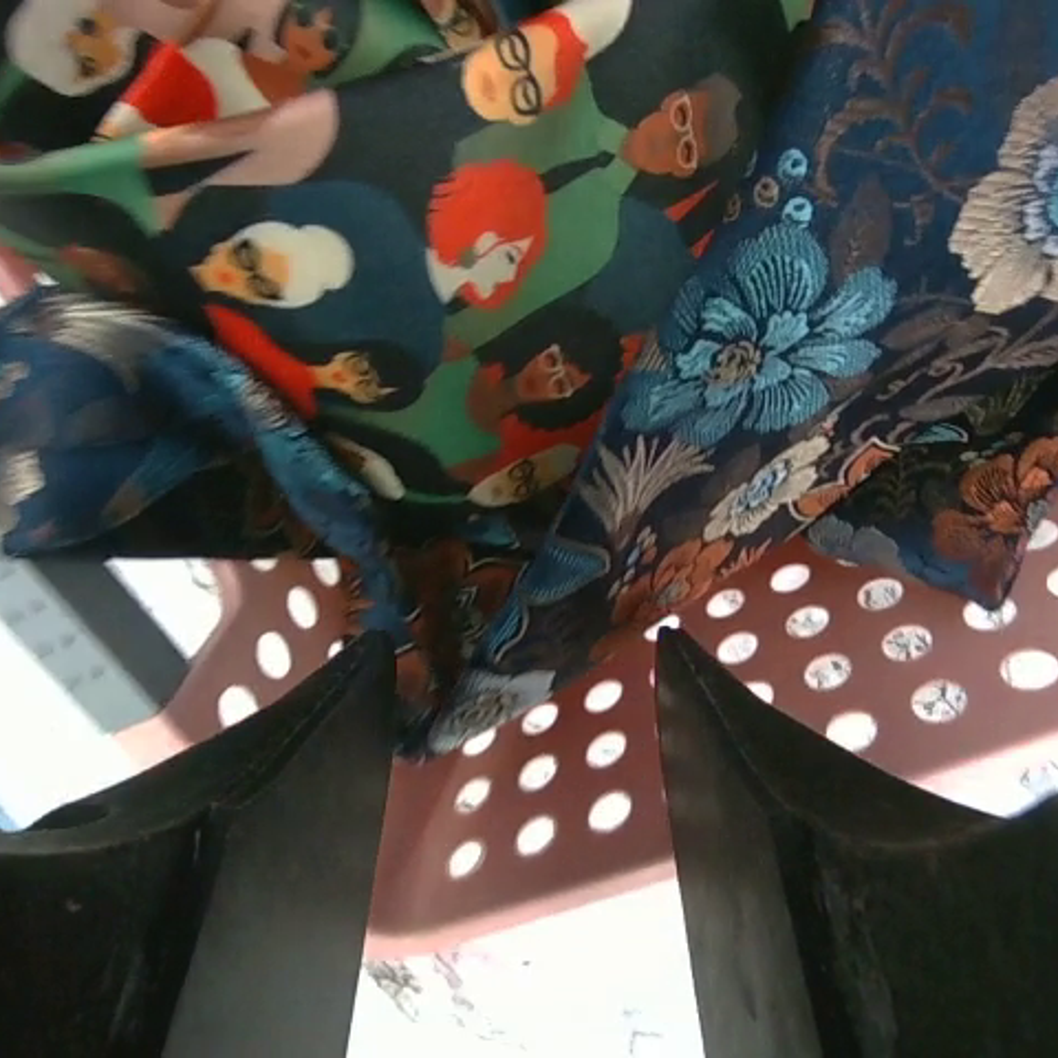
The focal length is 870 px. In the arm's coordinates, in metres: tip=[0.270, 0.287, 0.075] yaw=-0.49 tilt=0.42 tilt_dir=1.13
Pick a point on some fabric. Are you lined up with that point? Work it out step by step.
Fabric: at (545, 318)
Going straight down, the gripper lands at: (537, 504)
Offset right in the picture ≈ 0.005 m
Offset up in the picture ≈ 0.059 m
Picture right, in the arm's axes = (cos(yaw), sin(yaw)) = (cos(-0.49), sin(-0.49)) = (0.882, -0.471)
Picture up, in the arm's axes = (-sin(yaw), cos(yaw)) = (0.471, 0.882)
Move = offset right · picture right + offset up · picture up = 0.005 · (0.882, -0.471) + 0.059 · (0.471, 0.882) = (0.032, 0.050) m
New position = tip + move = (0.270, 0.287) + (0.032, 0.050) = (0.302, 0.337) m
Distance to move = √(0.032² + 0.050²) = 0.059 m
Lined up (within 0.02 m)? 0.059 ≥ 0.02, so no
